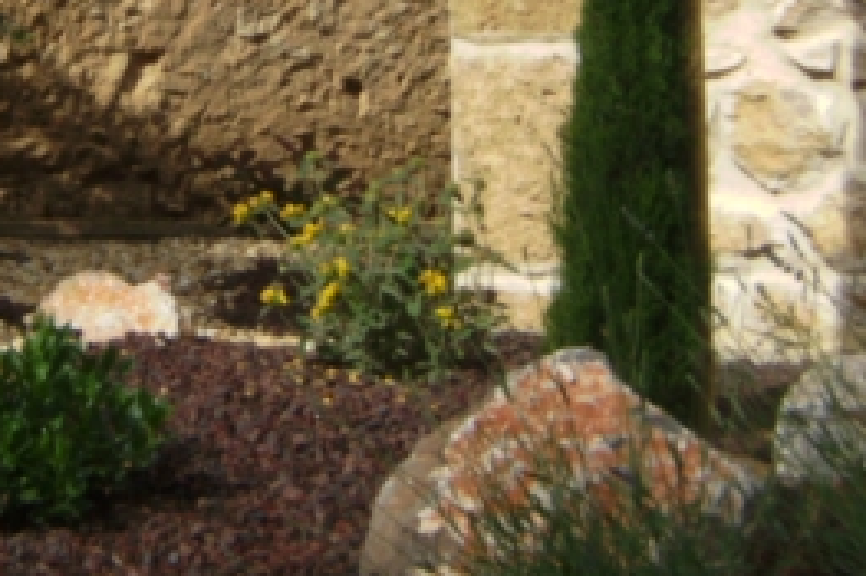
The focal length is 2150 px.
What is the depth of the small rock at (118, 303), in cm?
514.8
